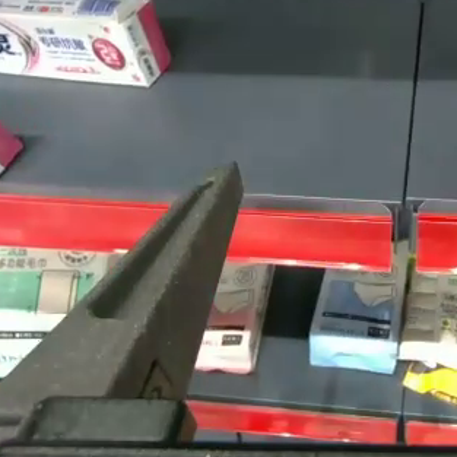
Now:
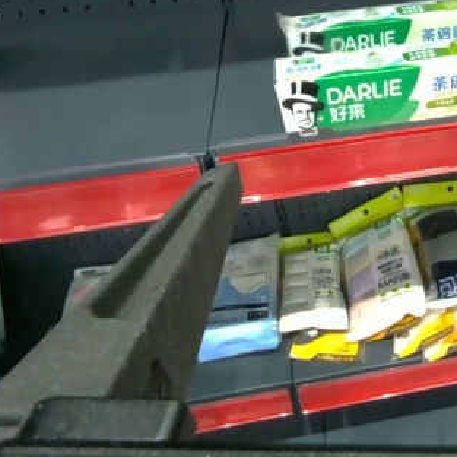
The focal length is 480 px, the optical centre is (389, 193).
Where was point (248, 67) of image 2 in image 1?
[450, 87]
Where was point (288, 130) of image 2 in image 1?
out of view
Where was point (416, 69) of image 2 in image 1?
out of view
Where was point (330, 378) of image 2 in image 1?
[443, 421]
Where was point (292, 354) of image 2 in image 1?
[406, 382]
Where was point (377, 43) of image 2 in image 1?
out of view
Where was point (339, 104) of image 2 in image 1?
out of view
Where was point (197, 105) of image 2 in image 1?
[391, 131]
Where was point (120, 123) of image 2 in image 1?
[303, 138]
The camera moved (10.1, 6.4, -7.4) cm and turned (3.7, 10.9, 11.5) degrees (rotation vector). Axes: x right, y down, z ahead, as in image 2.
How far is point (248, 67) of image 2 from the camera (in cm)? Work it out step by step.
Match in image 1: (450, 87)
Lens distortion: small
Corrected for the turn = (450, 87) rotated by (-3.7, -10.9, -11.5) degrees = (340, 118)
Parallax in x = 340 - 248 = 92 px
Pixels from centre = 340 - 389 = -49 px
Depth = (focal length * move right - pixels from centre * move ahead) / parallax = (480 * 10.1 - (-49) * (-7.4)) / 92 = (4848 - 362.6) / 92 = 4485.4 / 92 = 48.8 cm
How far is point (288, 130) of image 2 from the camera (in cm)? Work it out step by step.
Match in image 1: out of view, so can't triangulate
Depth ~ 39.1 cm
